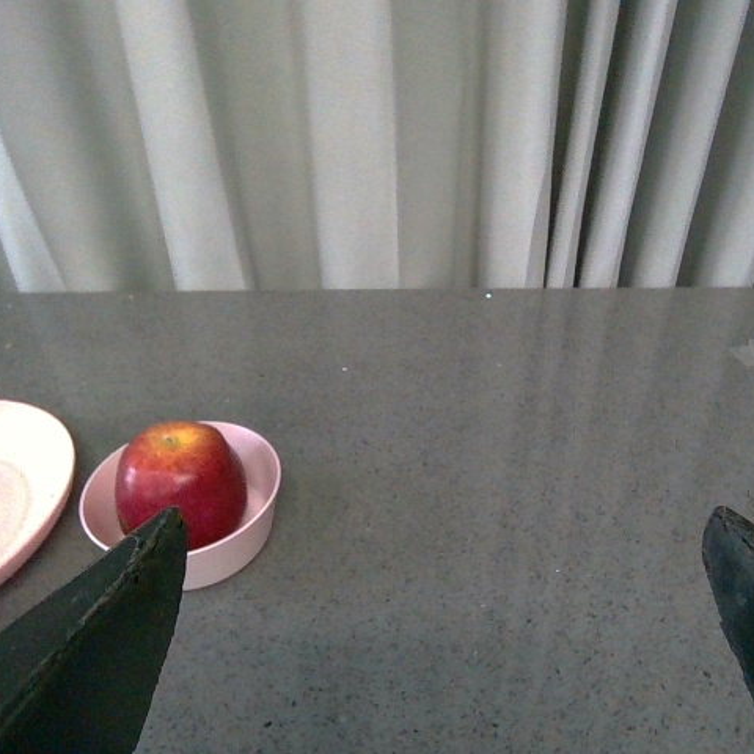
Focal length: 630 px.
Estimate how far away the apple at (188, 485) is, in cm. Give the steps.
Real size ≈ 7.6 cm
Endpoints: (115, 485), (245, 485)
Size in the image = 245 - 115 = 130 px
Distance = focal length × real size / size in the image = 630 × 7.6 / 130 = 36.8 cm
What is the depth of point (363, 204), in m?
0.665
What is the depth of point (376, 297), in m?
0.727
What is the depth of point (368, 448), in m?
0.487
